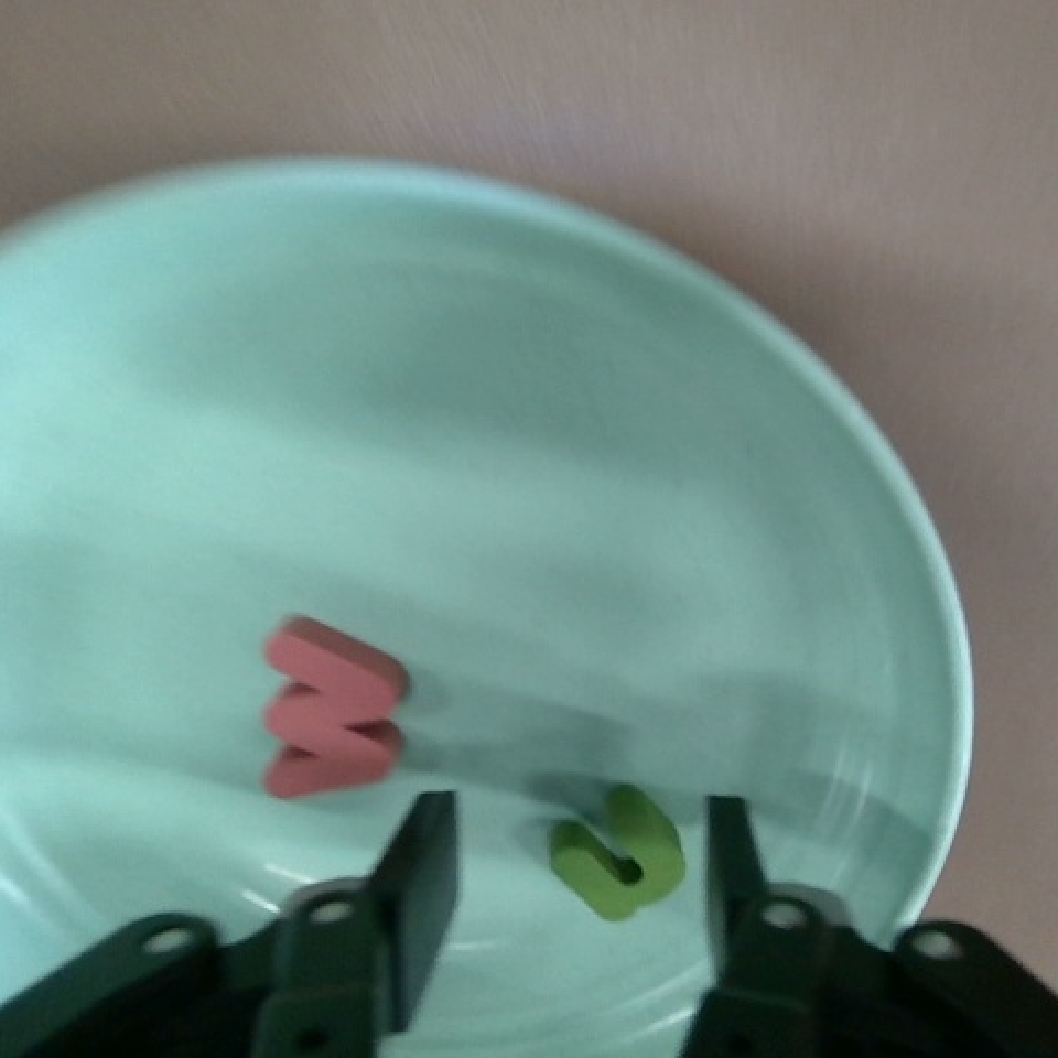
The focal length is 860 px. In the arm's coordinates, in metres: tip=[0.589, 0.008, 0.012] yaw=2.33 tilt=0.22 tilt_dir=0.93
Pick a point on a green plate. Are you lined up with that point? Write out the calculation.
Green plate: at (483, 397)
Going straight down, the gripper lands at: (587, 805)
Offset right in the picture ≈ -0.015 m
Offset up in the picture ≈ 0.084 m
Picture right, in the arm's axes = (cos(yaw), sin(yaw)) = (cos(2.33), sin(2.33)) = (-0.688, 0.725)
Picture up, in the arm's axes = (-sin(yaw), cos(yaw)) = (-0.725, -0.688)
Move = offset right · picture right + offset up · picture up = -0.015 · (-0.688, 0.725) + 0.084 · (-0.725, -0.688) = (-0.051, -0.069) m
New position = tip + move = (0.589, 0.008) + (-0.051, -0.069) = (0.538, -0.061) m
Distance to move = √((-0.051)² + (-0.069)²) = 0.086 m
Lined up (within 0.02 m)? 0.086 ≥ 0.02, so no
